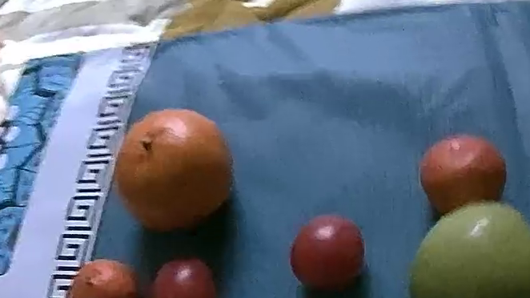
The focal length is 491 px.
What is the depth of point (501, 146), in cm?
23.6
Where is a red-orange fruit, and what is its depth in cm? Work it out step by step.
Pixel: (463, 173)
Edges: (421, 182), (503, 160)
Apparent size = √((503 − 421)² + (182 − 160)²) = 85 px
Actual size ≈ 3.7 cm
Depth = focal length × actual size ÷ apparent size = 491 × 3.7 ÷ 85 = 21.4 cm
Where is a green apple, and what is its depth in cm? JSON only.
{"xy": [482, 274], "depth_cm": 15.9}
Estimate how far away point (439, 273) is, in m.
0.167
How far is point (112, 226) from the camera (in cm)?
25.2
